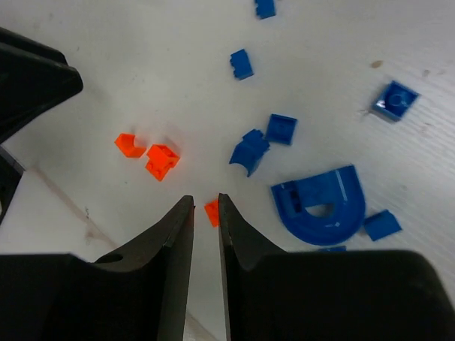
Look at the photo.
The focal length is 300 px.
Question: Picture this frame reflected across its horizontal center line. On which side of the tiny blue lego located at [396, 100], right or left, does the small orange lego located at [164, 160] land?
A) right
B) left
Answer: B)

Question: Suppose the tiny blue lego located at [396, 100] gets carried past the small orange lego located at [164, 160] to its far side. Would it go right or left across the image?
A) right
B) left
Answer: B)

